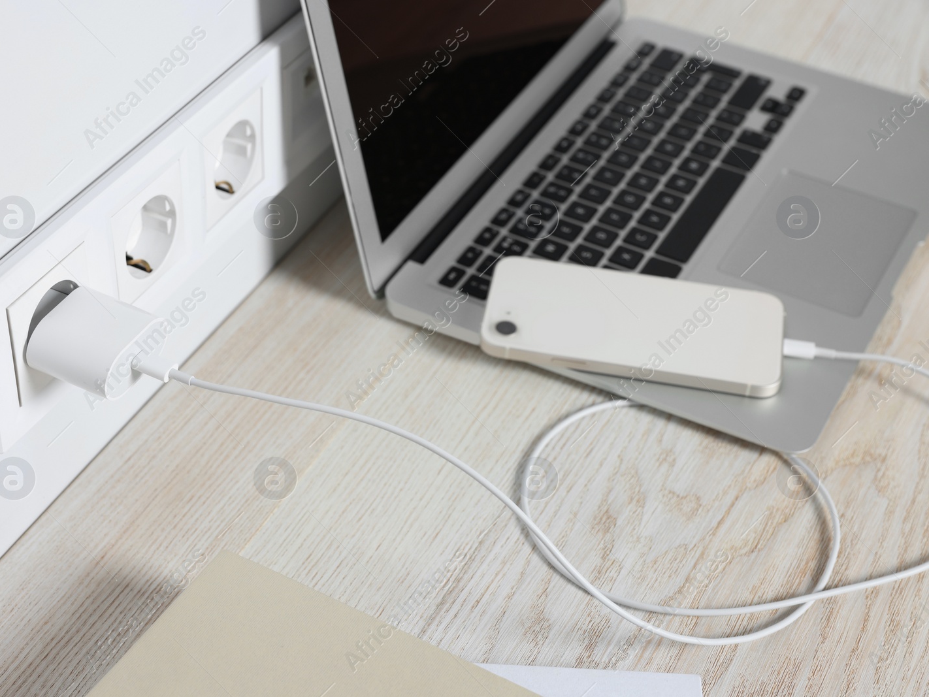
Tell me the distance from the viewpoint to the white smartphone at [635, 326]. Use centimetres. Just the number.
59.8
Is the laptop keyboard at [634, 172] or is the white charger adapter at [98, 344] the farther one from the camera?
laptop keyboard
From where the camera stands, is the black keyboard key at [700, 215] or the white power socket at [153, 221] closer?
white power socket
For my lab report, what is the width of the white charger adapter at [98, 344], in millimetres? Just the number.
37
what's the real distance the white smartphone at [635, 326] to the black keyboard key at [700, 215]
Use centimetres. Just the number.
10.2
